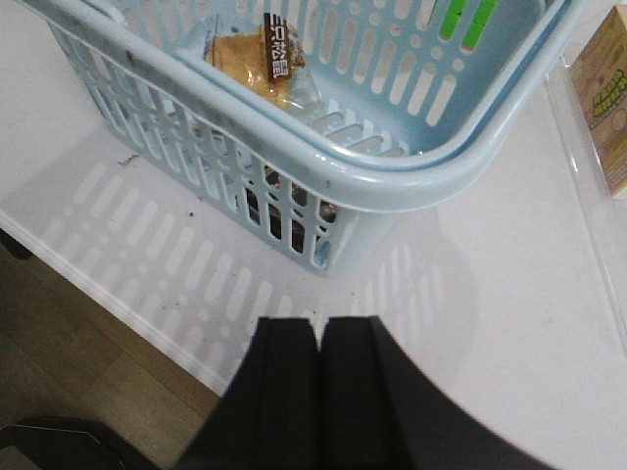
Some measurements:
The real-world distance between the surface at x=159, y=406 and the surface at x=317, y=138 is approximately 100.4 centimetres.
Of the two, the surface at x=127, y=219 and the surface at x=249, y=361, the farther is the surface at x=127, y=219.
The distance from the surface at x=531, y=196 to the surface at x=258, y=241 is 24.5 centimetres.
The depth of the surface at x=317, y=138 is 20.0 centimetres.
The depth of the surface at x=531, y=196 is 43.1 centimetres.
From the viewpoint of this photo, the surface at x=131, y=160 is 41.0 centimetres away.
